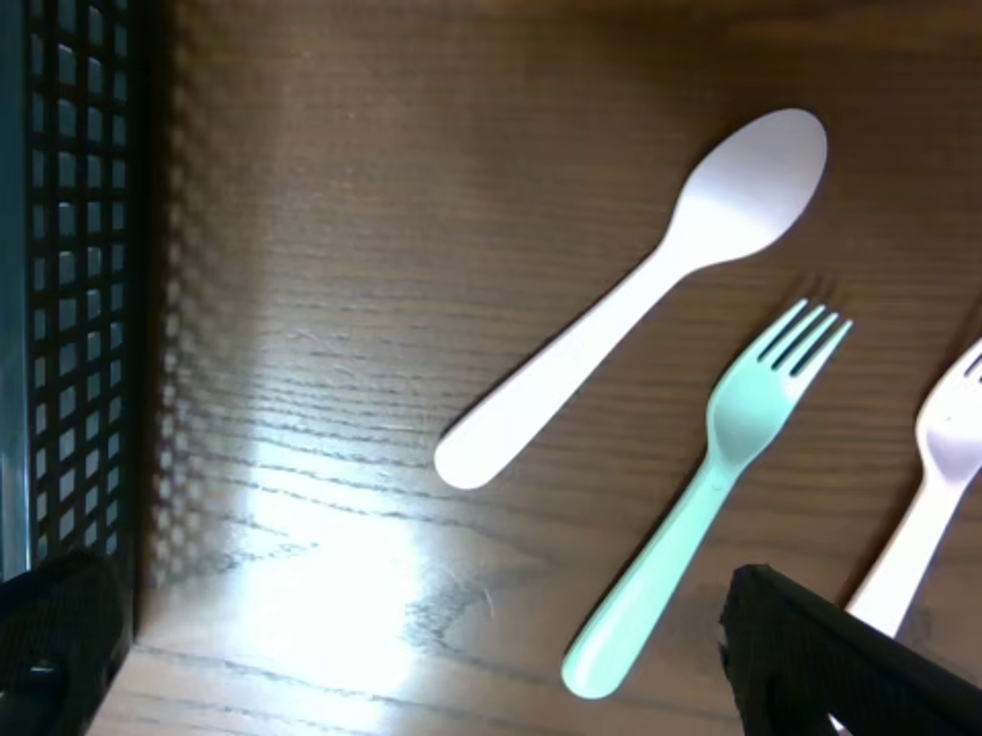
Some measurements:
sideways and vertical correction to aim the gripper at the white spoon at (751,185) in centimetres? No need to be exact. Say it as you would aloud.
Right: ten centimetres / up: four centimetres.
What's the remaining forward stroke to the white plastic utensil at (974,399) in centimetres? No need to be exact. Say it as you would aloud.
Twelve centimetres.
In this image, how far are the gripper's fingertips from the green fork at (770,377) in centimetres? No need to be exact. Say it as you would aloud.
Seventeen centimetres.
